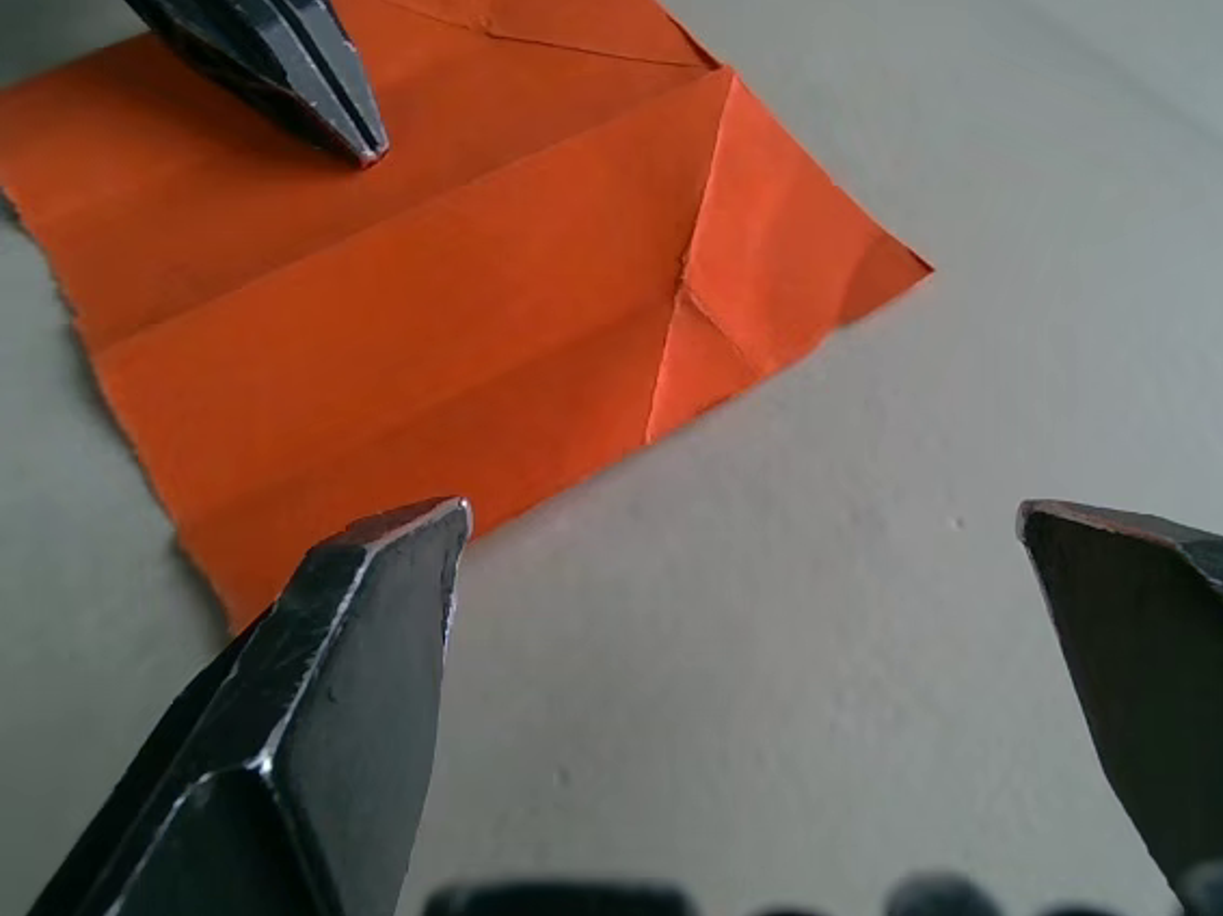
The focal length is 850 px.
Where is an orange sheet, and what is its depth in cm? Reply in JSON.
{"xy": [593, 243], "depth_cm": 16.9}
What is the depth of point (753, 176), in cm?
18.0
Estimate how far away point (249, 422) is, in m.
0.15
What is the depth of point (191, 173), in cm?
17.4
